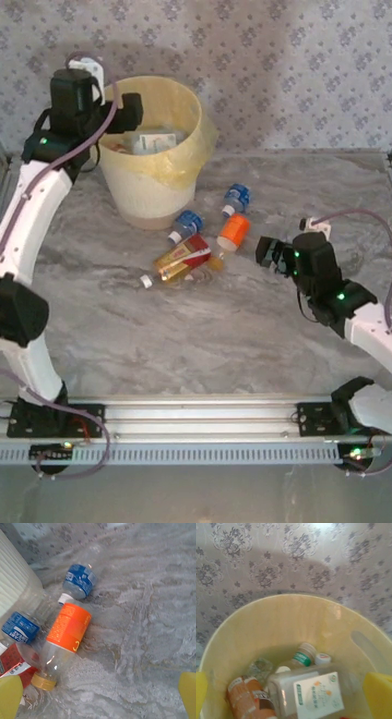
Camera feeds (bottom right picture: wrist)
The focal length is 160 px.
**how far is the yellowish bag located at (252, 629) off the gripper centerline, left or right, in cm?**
left by 5.8 centimeters

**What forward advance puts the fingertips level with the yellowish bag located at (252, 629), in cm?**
18.3 centimeters

